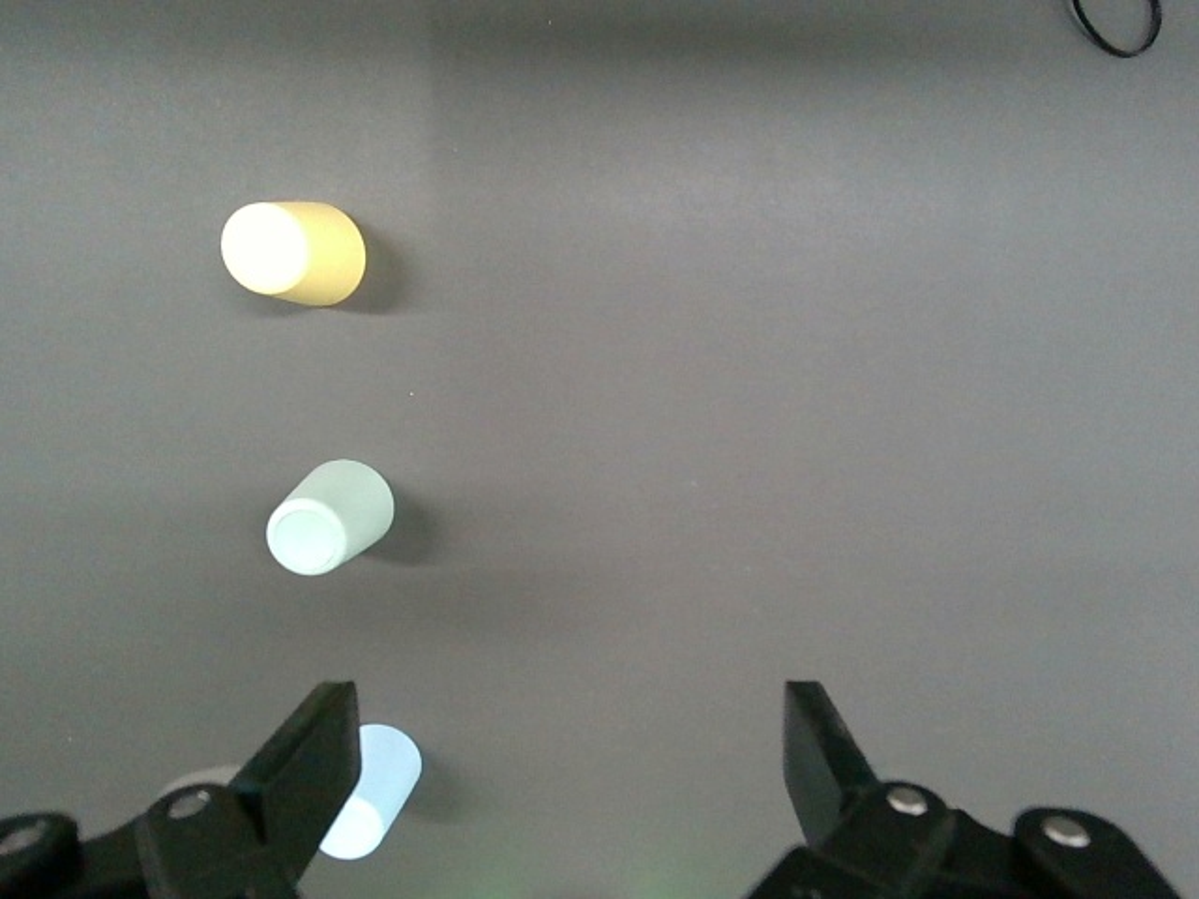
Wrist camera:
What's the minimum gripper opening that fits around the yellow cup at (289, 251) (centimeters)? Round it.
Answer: 6 centimeters
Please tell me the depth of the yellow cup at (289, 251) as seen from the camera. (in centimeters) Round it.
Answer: 46 centimeters
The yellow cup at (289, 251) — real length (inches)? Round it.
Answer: 4 inches
